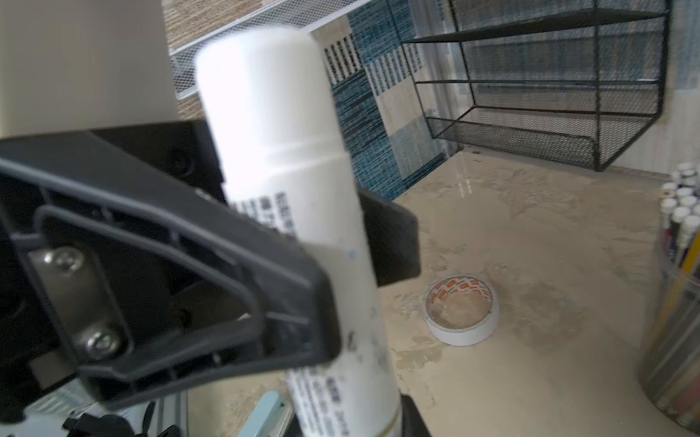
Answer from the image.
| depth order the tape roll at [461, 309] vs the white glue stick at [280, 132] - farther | the tape roll |
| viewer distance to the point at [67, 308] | 0.073 m |
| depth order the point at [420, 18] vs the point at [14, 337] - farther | the point at [420, 18] |
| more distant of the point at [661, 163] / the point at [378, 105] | the point at [378, 105] |
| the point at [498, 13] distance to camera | 0.543 m |
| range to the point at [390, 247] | 0.071 m |
